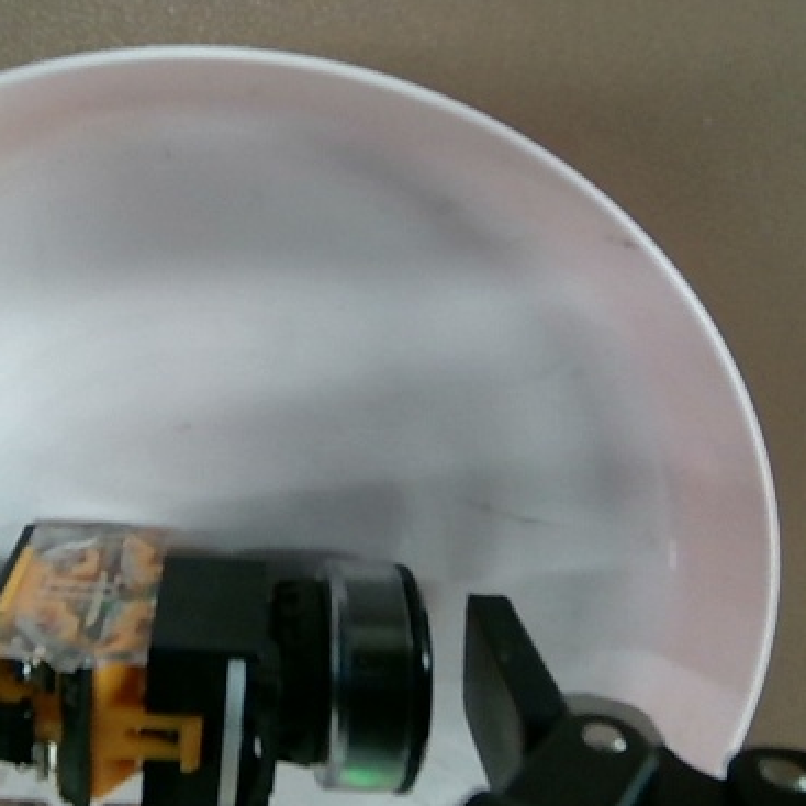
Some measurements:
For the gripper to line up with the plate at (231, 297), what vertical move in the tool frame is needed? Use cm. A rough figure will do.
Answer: It's 6 cm up.
